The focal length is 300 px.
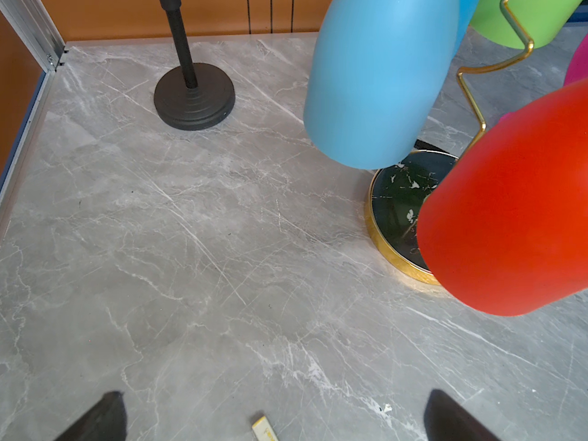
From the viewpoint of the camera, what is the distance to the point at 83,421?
71 millimetres

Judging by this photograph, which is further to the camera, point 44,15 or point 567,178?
point 44,15

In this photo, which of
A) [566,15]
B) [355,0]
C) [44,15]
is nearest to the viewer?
[355,0]

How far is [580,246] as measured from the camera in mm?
118

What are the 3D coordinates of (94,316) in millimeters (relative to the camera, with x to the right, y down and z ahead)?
(-200, 90, 290)

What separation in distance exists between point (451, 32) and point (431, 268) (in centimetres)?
11.6

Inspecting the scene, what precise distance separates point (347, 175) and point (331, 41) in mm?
222

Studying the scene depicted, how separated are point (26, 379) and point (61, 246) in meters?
0.127

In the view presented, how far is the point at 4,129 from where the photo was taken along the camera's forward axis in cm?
40.6

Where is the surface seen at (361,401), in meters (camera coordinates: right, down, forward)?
(0.060, 0.153, 0.270)

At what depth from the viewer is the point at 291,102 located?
0.439m

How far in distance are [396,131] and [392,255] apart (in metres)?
0.161

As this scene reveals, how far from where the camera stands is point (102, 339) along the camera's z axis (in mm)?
280

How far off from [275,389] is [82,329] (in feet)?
0.646

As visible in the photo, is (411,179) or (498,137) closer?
(498,137)

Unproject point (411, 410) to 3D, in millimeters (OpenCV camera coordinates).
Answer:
(104, 159, 270)

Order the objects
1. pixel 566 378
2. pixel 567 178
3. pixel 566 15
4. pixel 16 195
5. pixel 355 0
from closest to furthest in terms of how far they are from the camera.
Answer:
1. pixel 567 178
2. pixel 355 0
3. pixel 566 15
4. pixel 566 378
5. pixel 16 195

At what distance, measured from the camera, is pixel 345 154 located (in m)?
0.209

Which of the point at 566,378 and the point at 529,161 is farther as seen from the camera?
the point at 566,378

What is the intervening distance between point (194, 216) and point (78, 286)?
0.136 metres

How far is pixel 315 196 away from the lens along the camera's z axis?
36.9 cm

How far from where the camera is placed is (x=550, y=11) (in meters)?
0.258

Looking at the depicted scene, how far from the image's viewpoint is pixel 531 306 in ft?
0.508
